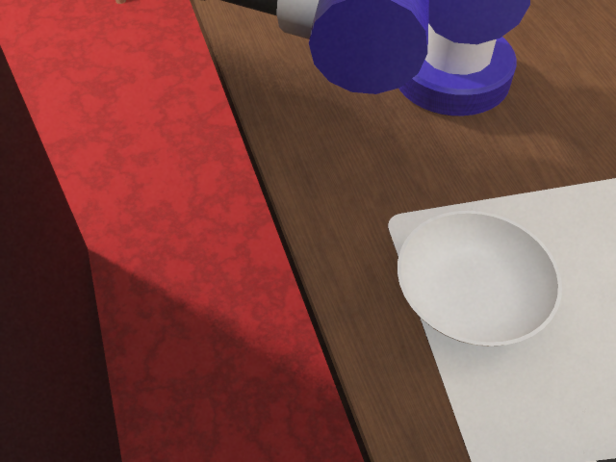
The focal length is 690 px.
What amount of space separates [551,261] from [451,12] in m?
0.23

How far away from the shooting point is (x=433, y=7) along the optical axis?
1.981 feet

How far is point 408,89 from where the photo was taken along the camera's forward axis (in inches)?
27.25

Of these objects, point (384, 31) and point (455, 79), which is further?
point (455, 79)

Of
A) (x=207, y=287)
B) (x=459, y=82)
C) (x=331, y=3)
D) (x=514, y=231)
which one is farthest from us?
(x=207, y=287)

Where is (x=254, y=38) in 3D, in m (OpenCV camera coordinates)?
(-0.060, -0.216, 0.768)

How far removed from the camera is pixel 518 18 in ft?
1.98

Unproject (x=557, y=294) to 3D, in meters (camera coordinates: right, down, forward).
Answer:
(0.191, 0.048, 0.526)

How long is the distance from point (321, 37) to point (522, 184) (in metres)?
0.24

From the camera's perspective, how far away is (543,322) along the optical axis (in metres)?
0.51

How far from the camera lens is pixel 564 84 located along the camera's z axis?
720 millimetres

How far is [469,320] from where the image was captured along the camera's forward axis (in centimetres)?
53.9

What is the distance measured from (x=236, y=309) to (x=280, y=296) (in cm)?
8.8

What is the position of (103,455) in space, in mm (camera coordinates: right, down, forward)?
(-289, 318, 969)

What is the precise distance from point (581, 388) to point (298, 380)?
2.462 feet

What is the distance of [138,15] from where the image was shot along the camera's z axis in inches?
73.57

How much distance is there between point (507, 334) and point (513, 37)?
15.51 inches

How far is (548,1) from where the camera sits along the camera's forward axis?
81.1 centimetres

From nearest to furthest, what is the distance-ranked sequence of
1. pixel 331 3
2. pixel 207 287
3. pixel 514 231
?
pixel 331 3
pixel 514 231
pixel 207 287

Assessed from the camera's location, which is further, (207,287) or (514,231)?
(207,287)

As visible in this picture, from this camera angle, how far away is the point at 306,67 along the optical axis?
0.74 meters

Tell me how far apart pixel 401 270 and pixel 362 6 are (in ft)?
0.67

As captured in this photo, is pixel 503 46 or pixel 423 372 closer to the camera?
pixel 423 372
